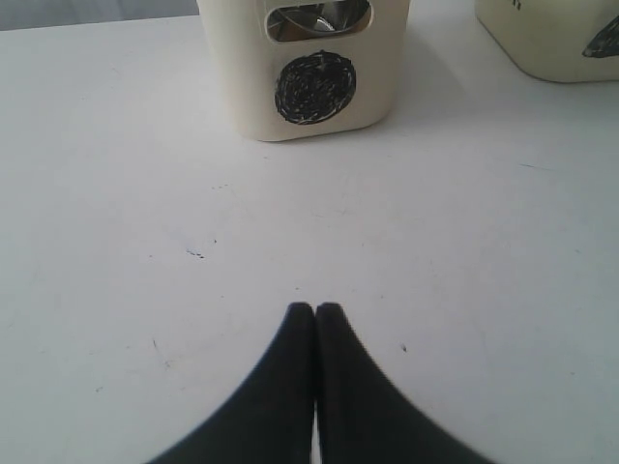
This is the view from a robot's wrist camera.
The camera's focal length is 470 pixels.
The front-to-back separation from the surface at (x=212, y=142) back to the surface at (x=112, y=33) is 19.8 cm.
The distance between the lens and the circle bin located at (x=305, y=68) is 36.4 cm.
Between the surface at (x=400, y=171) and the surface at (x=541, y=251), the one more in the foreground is the surface at (x=541, y=251).
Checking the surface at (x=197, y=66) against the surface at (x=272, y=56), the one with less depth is the surface at (x=272, y=56).
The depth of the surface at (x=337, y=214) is 34.6 cm.
